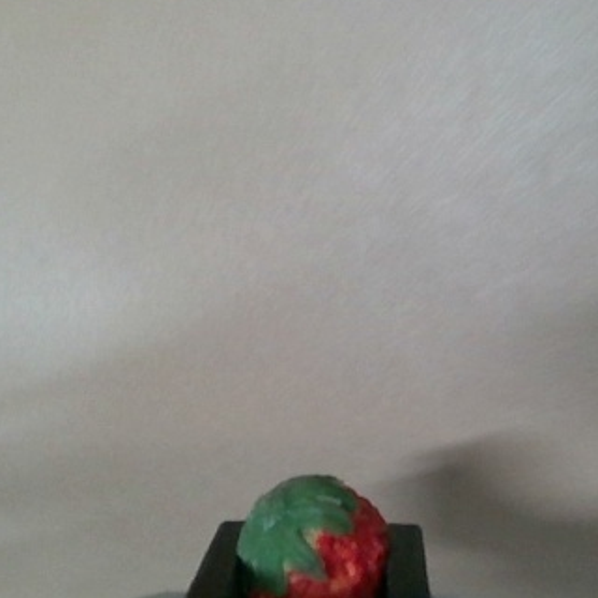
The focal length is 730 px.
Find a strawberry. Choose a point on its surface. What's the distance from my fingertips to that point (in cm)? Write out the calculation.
Where the fingertips would meet: pixel (323, 567), depth ≈ 16.4 cm
Strawberry: pixel (314, 535), depth ≈ 13.6 cm
Ahead = object depth − fingertip depth = 13.6 − 16.4 = -2.8 cm
Right of the fingertips ≈ 0.0 cm
Down from the fingertips ≈ -1.6 cm
Distance = √(ahead² + right² + down²) = √((-2.8)² + 0.0² + (-1.6)²) = 3.2 cm
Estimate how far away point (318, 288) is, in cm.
20.1
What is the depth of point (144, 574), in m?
0.24
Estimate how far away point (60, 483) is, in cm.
25.2
